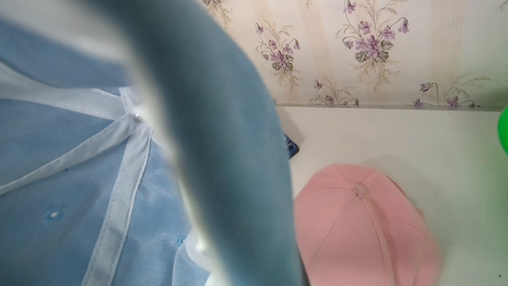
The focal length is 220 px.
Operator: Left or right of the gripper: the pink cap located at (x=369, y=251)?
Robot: right
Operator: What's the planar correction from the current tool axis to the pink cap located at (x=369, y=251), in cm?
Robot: 9.2 cm right and 11.8 cm down
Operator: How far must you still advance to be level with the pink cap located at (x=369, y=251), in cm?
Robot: approximately 7.9 cm
